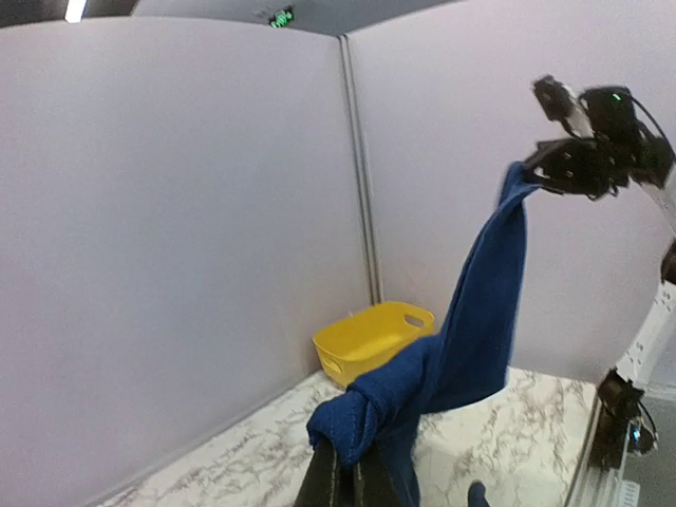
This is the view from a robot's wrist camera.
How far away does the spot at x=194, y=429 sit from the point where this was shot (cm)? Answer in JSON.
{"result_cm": 71.6}

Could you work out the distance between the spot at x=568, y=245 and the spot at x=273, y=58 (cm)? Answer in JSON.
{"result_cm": 83.8}

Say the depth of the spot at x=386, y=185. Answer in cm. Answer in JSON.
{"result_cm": 101.9}

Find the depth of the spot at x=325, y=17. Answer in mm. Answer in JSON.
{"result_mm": 2153}

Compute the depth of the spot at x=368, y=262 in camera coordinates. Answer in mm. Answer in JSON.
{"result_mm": 1121}

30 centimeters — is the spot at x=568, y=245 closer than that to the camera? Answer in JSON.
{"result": false}

